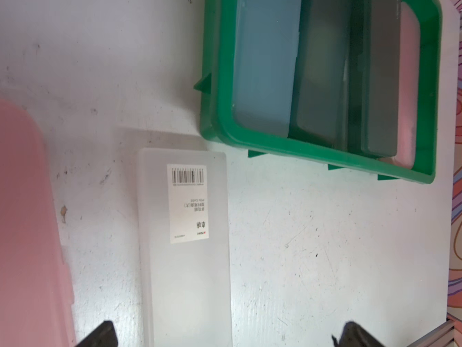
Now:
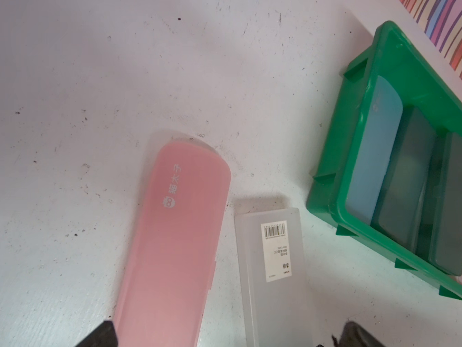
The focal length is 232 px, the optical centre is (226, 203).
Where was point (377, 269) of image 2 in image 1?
[311, 178]
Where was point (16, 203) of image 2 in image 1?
out of view
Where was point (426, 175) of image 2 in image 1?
[347, 43]
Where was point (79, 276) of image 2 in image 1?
out of view
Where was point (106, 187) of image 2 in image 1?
out of view
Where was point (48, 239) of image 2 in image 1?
out of view
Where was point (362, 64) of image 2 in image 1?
out of view
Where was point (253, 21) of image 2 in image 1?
out of view
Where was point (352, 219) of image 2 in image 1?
[252, 134]
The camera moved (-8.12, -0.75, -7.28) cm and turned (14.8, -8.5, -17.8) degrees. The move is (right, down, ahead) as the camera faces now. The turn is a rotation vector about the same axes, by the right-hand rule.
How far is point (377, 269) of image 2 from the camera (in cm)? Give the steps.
Match in image 1: (311, 178)
Lens distortion: small, but non-square pixels can throw off triangulation
Estimated depth ≈ 33.7 cm
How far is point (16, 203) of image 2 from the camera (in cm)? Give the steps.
Match in image 1: out of view, so can't triangulate
Estimated depth ≈ 17.8 cm
